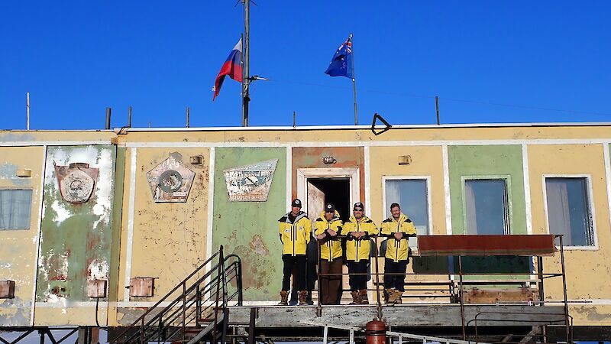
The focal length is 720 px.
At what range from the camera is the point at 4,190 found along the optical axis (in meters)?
14.5

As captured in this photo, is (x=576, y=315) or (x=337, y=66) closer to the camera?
(x=576, y=315)

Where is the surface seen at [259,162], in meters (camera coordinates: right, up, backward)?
(-0.93, 0.19, -14.48)

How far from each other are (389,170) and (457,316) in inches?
136

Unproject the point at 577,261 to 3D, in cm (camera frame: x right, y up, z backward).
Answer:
(525, -171, -1384)

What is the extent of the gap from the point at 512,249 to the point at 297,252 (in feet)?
12.1

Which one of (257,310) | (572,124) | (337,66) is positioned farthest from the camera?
(337,66)

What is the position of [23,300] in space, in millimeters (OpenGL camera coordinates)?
(-5455, -2488, -13883)

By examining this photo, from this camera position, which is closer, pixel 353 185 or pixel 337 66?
pixel 353 185

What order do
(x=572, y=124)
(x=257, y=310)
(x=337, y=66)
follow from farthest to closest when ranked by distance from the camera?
(x=337, y=66)
(x=572, y=124)
(x=257, y=310)

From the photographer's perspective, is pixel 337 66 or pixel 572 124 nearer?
pixel 572 124

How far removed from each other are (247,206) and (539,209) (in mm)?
5748

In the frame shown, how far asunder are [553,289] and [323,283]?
456 centimetres

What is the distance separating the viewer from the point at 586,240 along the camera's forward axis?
14023mm

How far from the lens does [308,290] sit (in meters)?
13.4

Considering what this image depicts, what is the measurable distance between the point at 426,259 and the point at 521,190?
233cm

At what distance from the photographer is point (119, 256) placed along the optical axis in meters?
14.1

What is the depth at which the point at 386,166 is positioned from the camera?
1439 cm

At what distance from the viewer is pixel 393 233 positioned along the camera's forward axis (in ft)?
41.6

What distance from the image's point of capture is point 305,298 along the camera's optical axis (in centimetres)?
1275

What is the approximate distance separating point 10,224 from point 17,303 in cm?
160

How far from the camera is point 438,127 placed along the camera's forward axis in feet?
47.3

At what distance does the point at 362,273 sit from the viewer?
1238cm
